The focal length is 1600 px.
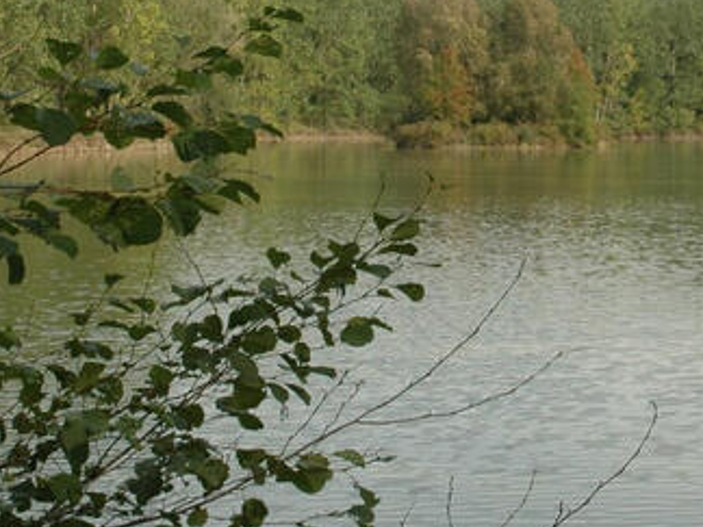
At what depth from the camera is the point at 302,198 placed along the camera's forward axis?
3984cm

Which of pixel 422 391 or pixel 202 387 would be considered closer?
pixel 202 387

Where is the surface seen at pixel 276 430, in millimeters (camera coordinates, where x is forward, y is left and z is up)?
(11145, 511, -1146)

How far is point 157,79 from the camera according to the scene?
3.37 meters

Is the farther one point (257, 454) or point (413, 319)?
point (413, 319)

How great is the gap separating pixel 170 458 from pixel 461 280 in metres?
19.2

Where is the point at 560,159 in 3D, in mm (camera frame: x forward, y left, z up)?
(76865, -10135, 5037)

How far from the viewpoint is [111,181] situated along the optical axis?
3.32m

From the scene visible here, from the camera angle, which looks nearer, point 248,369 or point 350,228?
point 248,369

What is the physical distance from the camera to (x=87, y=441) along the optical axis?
307 centimetres

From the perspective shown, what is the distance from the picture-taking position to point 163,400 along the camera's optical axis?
3.35 m

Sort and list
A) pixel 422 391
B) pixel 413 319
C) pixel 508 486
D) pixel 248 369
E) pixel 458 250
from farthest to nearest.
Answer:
pixel 458 250 > pixel 413 319 > pixel 422 391 > pixel 508 486 > pixel 248 369

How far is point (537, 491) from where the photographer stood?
33.2 ft

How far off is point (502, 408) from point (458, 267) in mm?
11287

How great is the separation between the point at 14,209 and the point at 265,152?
68.6 metres

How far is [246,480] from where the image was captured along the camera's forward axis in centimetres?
337

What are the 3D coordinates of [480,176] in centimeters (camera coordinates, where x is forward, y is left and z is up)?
(5631, -456, 307)

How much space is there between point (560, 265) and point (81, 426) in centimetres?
2167

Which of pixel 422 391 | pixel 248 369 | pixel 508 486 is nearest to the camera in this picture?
pixel 248 369

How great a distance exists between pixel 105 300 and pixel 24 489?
121cm

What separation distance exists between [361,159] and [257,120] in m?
65.7

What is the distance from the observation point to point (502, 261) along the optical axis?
24.9 m

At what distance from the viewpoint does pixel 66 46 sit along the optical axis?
307cm
